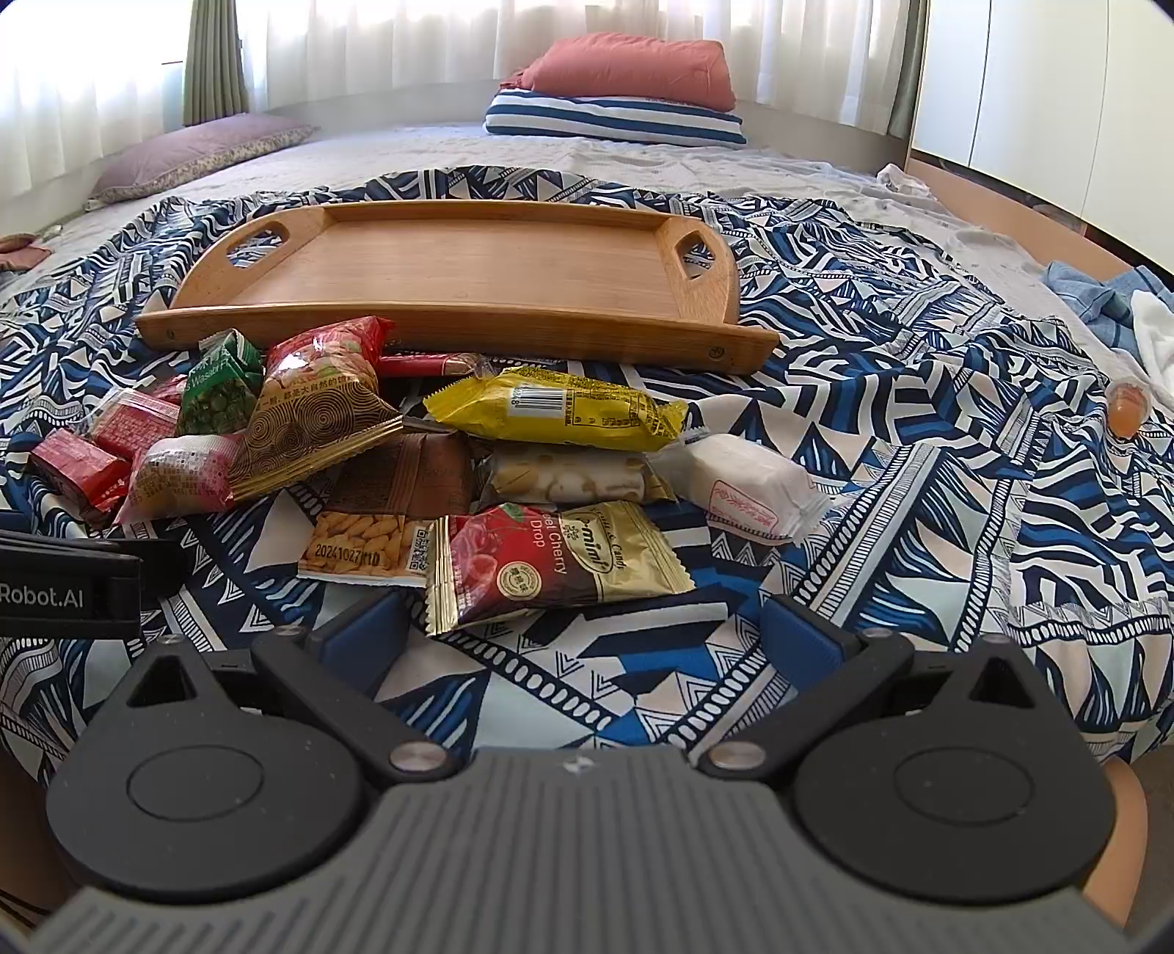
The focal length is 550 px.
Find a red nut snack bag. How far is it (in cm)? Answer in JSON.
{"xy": [503, 561], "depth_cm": 14.1}
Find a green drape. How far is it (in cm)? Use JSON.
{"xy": [213, 74], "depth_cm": 106.7}
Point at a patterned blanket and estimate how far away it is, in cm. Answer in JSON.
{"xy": [988, 505], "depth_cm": 19.2}
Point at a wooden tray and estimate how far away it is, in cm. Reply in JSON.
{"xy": [544, 279], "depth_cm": 32.8}
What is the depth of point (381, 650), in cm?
11.6
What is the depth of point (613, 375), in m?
0.258
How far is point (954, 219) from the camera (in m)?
0.840
